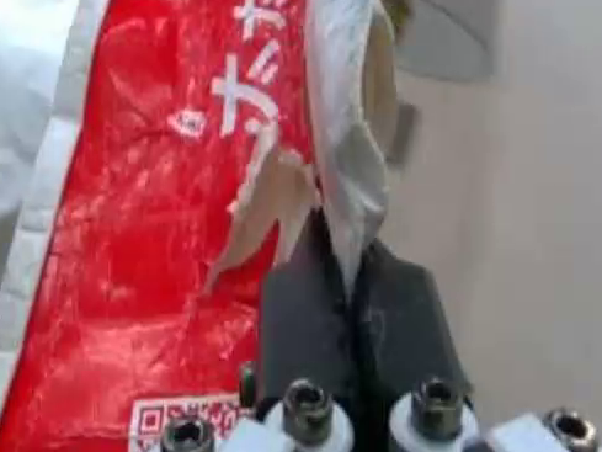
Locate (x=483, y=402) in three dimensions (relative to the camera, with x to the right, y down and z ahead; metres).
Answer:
(0.290, 0.211, 0.958)

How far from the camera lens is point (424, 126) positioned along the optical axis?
1118 mm

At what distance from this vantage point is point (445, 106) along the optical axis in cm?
110.2

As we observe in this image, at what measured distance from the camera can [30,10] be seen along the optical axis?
72.3 centimetres

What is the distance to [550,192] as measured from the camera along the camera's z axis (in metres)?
0.969

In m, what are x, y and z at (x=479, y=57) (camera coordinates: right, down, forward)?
(0.291, -0.206, 0.997)

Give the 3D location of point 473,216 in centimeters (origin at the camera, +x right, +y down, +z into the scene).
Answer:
(29.3, -1.2, 103.3)

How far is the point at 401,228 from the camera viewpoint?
1100mm

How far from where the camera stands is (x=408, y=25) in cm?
94.0

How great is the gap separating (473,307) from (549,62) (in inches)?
12.92

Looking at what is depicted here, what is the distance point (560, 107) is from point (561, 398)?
1.142ft

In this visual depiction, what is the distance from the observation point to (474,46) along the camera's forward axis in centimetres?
97.0

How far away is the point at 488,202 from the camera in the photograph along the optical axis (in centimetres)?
102.3

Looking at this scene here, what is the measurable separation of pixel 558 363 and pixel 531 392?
0.168ft

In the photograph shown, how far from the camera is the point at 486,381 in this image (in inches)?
37.96
